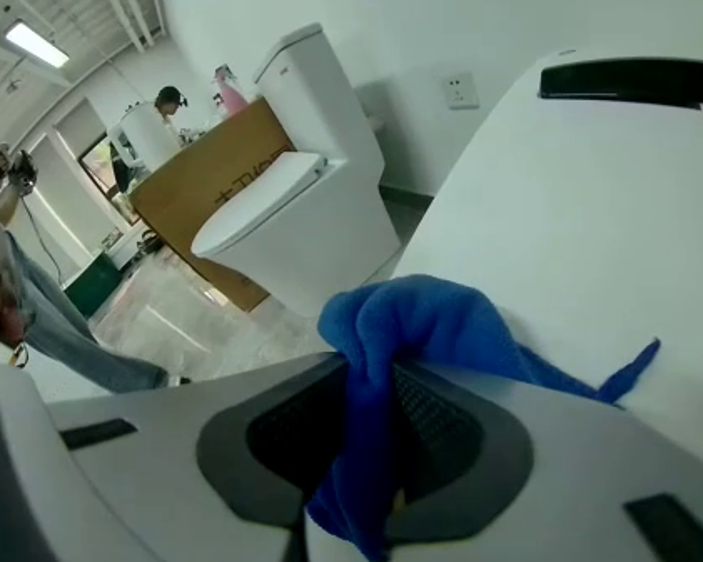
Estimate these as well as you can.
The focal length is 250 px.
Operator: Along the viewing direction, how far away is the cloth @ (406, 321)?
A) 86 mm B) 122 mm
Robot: A) 86 mm
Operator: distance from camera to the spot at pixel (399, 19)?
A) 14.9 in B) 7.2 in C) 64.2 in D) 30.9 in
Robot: A) 14.9 in
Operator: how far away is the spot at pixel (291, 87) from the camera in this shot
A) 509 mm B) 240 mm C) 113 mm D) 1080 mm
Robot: A) 509 mm
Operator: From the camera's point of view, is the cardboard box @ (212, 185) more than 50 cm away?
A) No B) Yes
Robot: B) Yes
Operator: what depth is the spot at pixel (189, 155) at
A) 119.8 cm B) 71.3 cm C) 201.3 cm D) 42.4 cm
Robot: B) 71.3 cm
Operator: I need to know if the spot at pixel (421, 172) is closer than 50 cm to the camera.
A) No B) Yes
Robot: A) No
